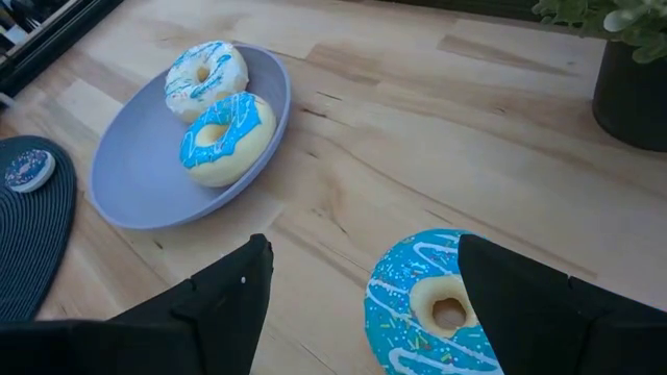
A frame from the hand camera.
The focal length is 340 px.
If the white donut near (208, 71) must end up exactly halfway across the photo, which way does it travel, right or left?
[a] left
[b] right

[b]

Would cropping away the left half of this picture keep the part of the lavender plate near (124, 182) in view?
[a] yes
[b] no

[b]

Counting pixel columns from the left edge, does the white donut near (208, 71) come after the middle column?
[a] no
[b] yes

[a]

